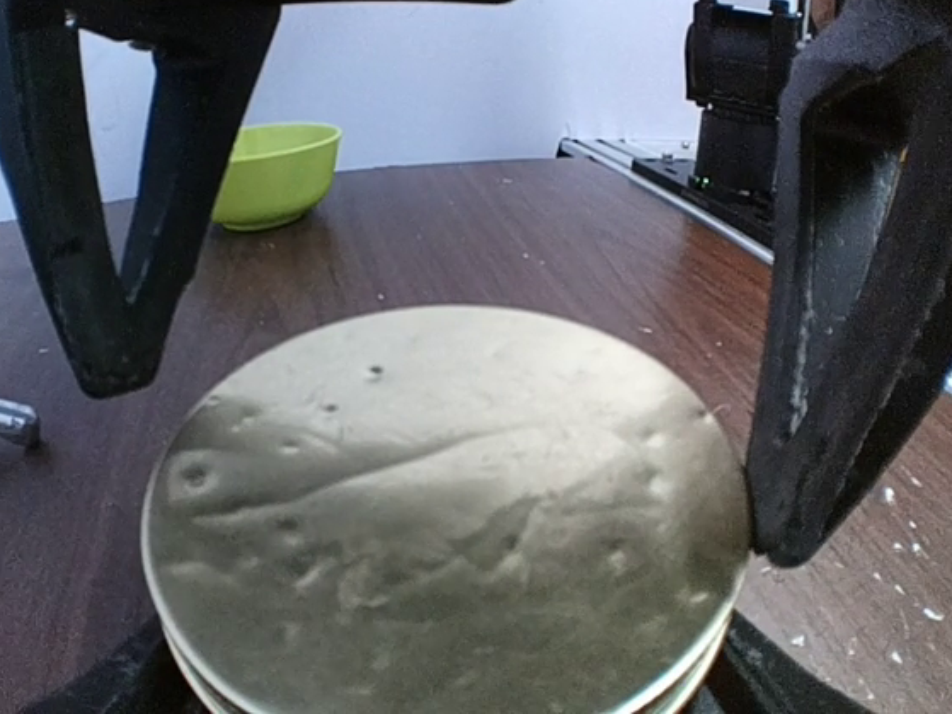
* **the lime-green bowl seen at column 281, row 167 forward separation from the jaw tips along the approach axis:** 25.7cm
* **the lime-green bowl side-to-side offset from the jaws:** 9.6cm left
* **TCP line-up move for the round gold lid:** 0.0cm right, then 3.9cm up
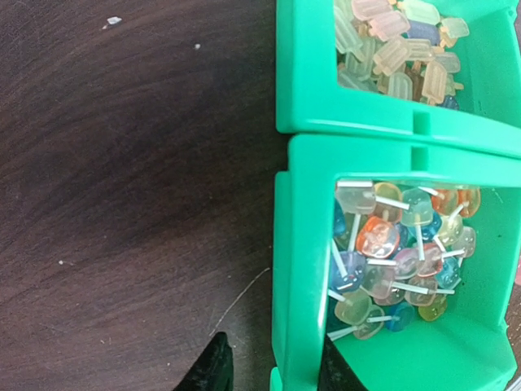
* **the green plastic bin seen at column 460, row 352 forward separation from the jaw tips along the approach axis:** 1.3cm
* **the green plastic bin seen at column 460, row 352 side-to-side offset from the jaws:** 11.9cm right
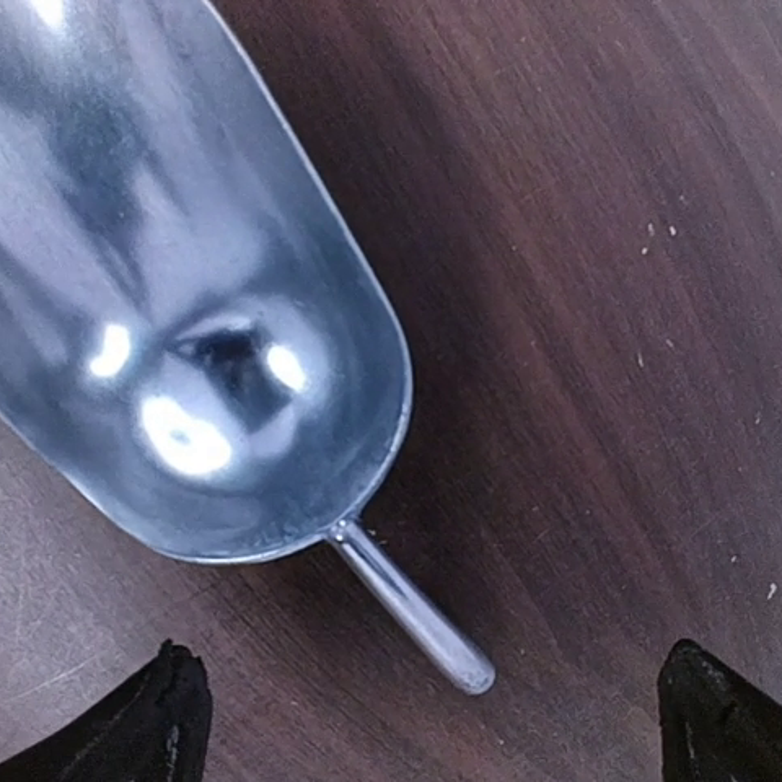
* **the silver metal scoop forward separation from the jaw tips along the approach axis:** 3.6cm
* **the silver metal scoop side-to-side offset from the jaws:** 4.1cm left
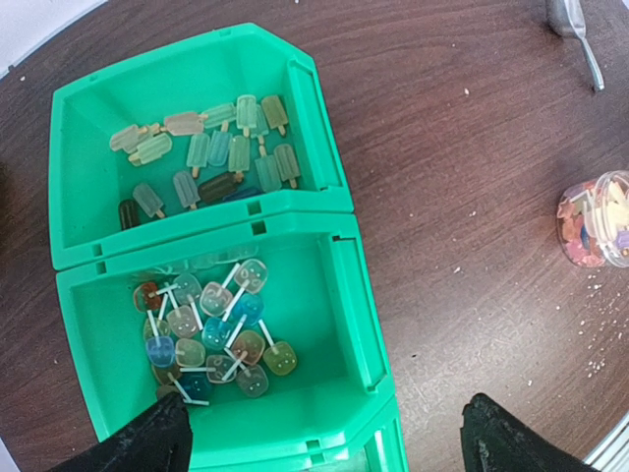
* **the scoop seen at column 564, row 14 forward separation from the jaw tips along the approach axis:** 26.5cm
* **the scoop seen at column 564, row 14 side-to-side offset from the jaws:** 26.7cm right
